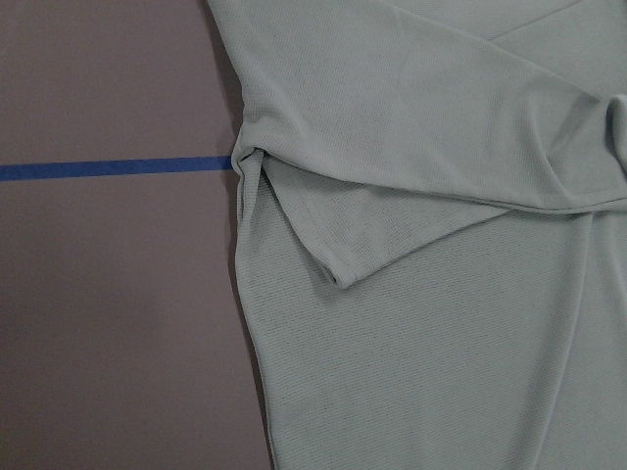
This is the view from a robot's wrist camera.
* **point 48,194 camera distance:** 280mm
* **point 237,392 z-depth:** 289mm
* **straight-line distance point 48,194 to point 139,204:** 53mm
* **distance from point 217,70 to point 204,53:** 15mm
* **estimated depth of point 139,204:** 295mm
